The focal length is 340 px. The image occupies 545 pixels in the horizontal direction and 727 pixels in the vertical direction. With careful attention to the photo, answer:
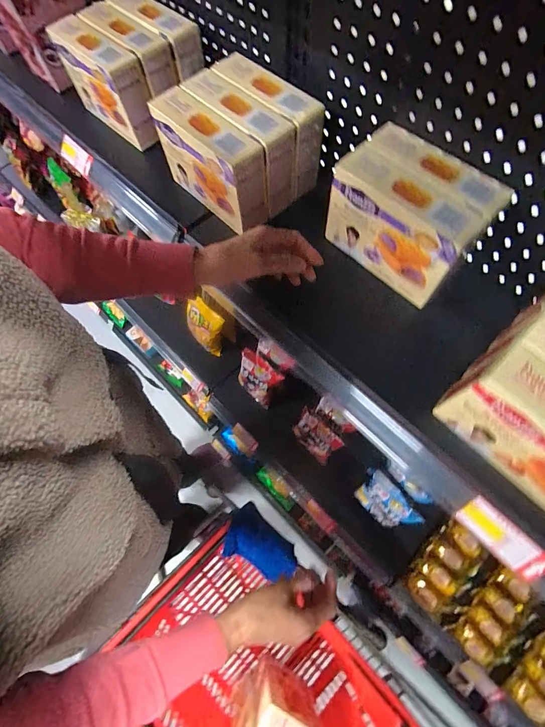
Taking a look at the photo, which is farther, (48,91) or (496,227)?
(48,91)

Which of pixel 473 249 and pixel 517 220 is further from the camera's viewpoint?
pixel 473 249

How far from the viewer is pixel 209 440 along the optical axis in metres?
1.263

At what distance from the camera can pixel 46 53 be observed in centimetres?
58.5

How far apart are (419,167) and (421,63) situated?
96 mm

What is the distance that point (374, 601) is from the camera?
3.488 feet

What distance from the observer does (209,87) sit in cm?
45.6

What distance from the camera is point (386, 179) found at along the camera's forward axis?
382mm

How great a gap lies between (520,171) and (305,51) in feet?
0.989

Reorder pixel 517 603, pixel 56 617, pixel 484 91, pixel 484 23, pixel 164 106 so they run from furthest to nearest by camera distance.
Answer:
pixel 517 603 → pixel 164 106 → pixel 484 91 → pixel 484 23 → pixel 56 617

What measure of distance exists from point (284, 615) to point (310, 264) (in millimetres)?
429

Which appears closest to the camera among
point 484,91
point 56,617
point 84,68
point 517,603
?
point 56,617

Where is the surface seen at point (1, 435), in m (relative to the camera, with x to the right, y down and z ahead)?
(-0.153, 0.040, 0.194)

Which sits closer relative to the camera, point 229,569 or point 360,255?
point 360,255

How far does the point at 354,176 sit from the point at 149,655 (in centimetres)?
56.0

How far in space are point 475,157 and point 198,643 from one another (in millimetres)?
612

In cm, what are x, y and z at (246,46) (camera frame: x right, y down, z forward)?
(-3.8, -46.1, 49.9)

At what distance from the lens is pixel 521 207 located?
37.8cm

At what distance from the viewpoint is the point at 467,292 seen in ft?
1.634

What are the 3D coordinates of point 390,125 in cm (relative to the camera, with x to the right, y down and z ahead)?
(14.3, -28.9, 41.6)

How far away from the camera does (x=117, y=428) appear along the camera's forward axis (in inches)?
11.50

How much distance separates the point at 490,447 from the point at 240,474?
980 mm

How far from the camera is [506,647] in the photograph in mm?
746
